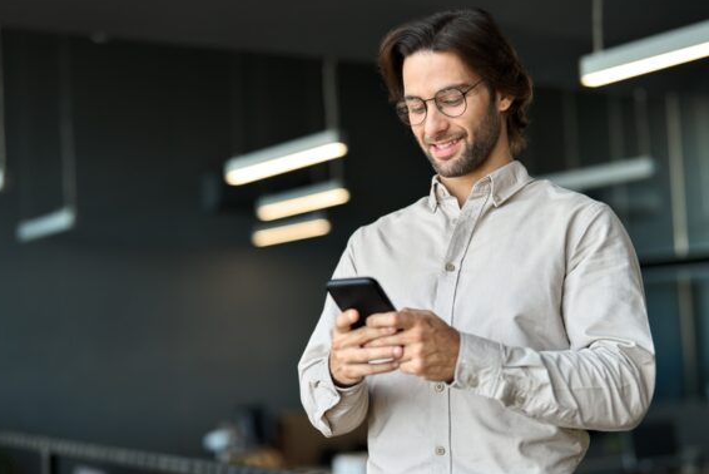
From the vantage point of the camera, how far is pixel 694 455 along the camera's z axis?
8.19 m

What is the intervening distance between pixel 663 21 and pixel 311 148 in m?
1.90

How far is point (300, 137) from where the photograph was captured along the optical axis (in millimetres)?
10568

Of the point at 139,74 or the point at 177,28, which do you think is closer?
the point at 177,28

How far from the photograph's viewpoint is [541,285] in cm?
127

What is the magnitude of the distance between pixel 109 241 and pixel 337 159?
95.0 inches

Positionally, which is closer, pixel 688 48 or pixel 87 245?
pixel 688 48

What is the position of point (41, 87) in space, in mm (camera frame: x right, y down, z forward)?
(-2484, -1190, 9133)

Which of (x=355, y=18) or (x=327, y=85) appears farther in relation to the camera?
(x=327, y=85)

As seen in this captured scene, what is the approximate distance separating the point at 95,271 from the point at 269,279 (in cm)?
180

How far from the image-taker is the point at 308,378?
1.36 meters

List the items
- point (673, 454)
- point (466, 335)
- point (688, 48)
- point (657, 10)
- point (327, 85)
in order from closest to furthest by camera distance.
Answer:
point (466, 335)
point (688, 48)
point (657, 10)
point (673, 454)
point (327, 85)

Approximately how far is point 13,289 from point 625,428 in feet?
27.3

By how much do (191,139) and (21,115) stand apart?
5.23 ft

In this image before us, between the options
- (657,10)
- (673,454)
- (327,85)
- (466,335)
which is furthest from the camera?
(327,85)

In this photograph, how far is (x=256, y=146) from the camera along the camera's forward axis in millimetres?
10369

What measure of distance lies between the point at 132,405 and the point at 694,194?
17.3 ft

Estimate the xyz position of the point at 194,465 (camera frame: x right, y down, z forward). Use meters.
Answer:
(-0.31, 0.44, 2.23)

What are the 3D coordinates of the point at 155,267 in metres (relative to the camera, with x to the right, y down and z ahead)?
(-1.70, 0.26, 9.84)

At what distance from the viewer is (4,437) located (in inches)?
129

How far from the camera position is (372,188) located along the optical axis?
11.2m

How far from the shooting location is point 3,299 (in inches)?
352

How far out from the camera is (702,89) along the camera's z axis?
7.40 meters
